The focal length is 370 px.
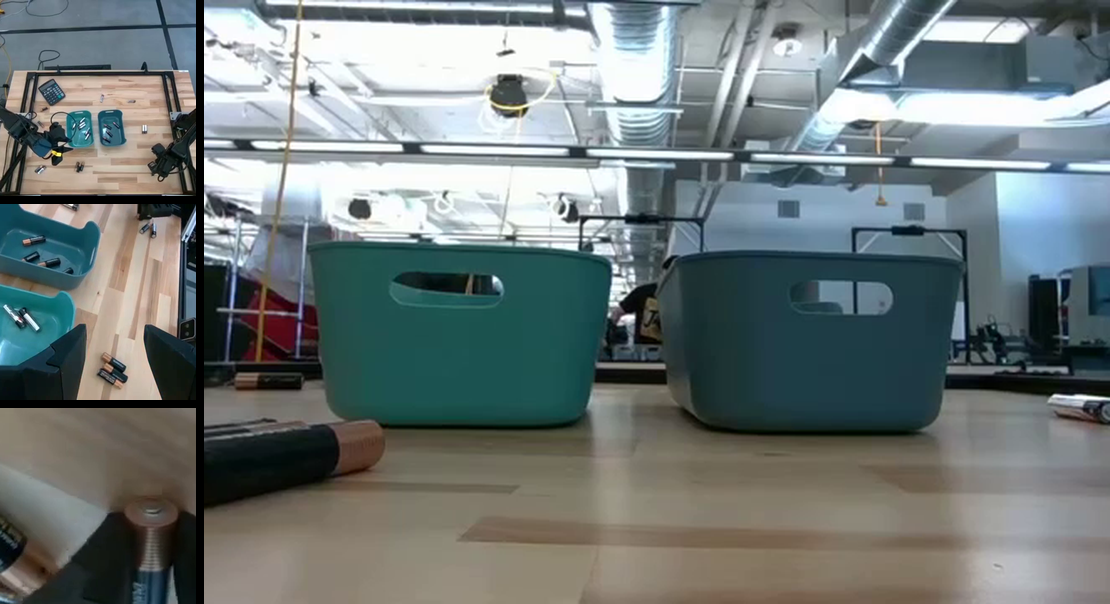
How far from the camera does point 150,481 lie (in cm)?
9.3

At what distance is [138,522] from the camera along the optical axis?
92 millimetres

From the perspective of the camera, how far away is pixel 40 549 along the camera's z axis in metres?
0.11

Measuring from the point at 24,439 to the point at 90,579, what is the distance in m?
0.04

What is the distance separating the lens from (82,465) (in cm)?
9.1

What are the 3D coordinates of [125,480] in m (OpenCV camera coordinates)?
(0.007, -0.007, 0.094)

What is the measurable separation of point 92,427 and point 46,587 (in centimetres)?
3.8

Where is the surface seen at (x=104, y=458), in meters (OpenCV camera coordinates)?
(0.002, -0.012, 0.090)

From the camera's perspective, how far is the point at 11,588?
0.364 feet

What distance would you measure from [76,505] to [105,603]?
0.128 ft

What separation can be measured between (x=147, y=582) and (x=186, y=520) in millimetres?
19

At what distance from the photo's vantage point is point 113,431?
0.09m

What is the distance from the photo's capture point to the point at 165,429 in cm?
8.5

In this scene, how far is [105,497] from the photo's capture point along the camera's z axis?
0.317 feet

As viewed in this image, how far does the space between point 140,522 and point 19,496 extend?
32mm

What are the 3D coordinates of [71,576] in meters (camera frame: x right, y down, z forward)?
(-0.005, 0.013, 0.071)

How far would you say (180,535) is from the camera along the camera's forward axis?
91 millimetres
